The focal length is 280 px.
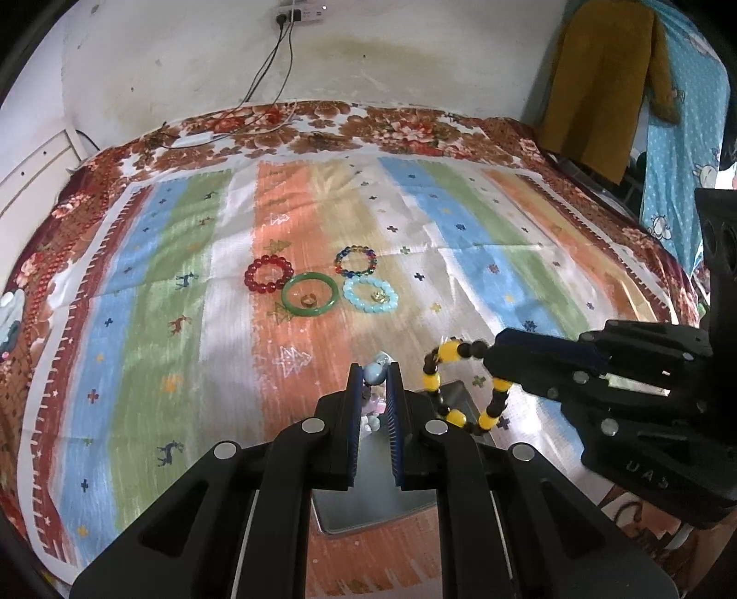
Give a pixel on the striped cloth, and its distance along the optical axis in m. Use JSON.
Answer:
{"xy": [138, 300], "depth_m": 0.301}

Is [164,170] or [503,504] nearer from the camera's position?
[503,504]

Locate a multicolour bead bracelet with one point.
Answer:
[356,261]

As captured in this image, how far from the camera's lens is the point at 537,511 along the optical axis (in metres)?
0.043

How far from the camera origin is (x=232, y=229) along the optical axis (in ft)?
1.389

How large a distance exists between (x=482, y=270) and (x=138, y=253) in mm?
590

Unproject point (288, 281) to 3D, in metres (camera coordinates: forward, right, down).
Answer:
(0.364, -0.113, -0.030)

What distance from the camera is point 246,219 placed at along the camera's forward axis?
447mm

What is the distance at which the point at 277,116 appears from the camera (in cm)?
77.2

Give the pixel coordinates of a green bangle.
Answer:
(309, 301)

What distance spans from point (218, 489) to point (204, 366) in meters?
0.261

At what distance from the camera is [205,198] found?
48.1 cm

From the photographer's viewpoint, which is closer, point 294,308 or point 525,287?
point 294,308

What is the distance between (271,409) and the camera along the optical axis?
0.816 ft

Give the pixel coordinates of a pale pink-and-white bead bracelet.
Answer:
[374, 374]

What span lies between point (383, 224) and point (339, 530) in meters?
0.444

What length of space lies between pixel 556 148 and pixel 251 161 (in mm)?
1186

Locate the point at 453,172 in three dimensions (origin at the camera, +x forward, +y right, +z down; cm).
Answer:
(71.4, 22.6, -37.2)

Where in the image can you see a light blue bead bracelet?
(370, 296)

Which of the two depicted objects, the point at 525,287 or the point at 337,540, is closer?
the point at 337,540

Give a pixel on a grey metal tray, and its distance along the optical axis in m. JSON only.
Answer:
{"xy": [369, 498], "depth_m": 0.204}

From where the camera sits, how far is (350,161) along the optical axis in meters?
0.652

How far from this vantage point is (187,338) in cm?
28.2
